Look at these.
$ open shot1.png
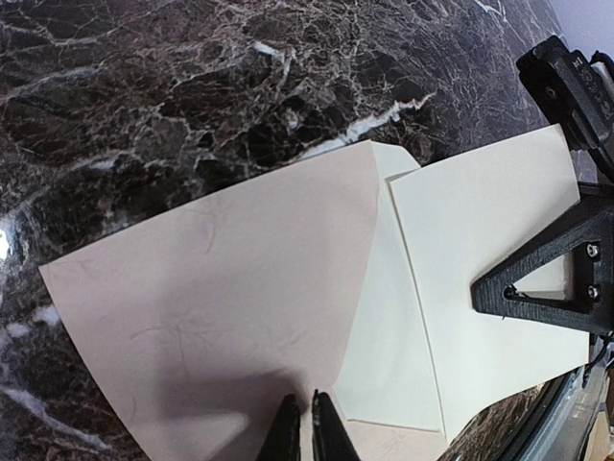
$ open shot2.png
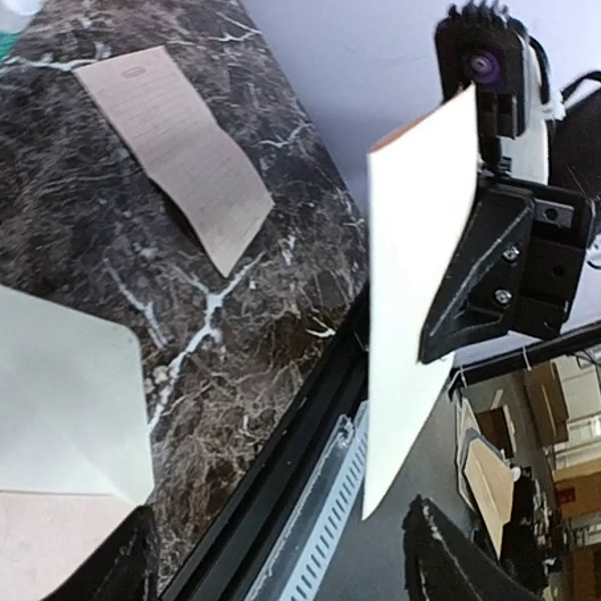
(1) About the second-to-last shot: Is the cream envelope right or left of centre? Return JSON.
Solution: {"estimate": "left"}
